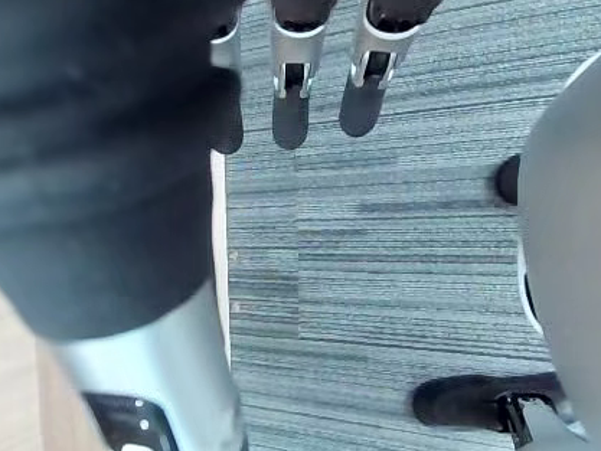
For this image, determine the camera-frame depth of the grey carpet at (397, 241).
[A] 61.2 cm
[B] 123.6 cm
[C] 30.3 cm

[A]

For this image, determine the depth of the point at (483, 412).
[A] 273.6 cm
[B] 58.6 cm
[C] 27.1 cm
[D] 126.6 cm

[B]

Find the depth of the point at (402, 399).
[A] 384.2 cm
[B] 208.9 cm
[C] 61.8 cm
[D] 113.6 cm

[C]

